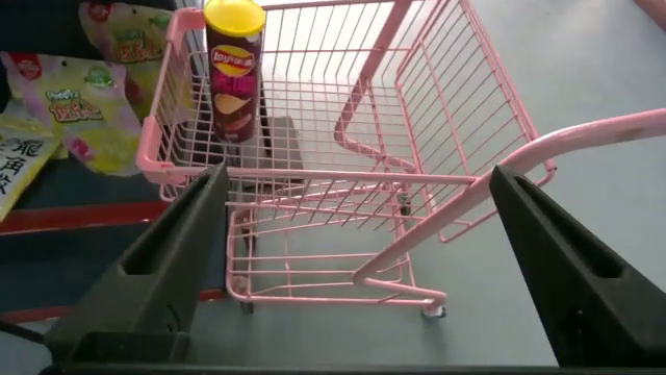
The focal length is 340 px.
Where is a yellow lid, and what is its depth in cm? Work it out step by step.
Pixel: (234, 17)
Edges: (205, 18), (265, 18)
Apparent span = 265 − 205 = 60 px
Actual span ≈ 6.6 cm
Distance = focal length × actual span / apparent span = 340 × 6.6 / 60 = 37.4 cm
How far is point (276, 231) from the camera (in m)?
1.072
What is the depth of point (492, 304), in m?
1.063
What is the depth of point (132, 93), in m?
0.624
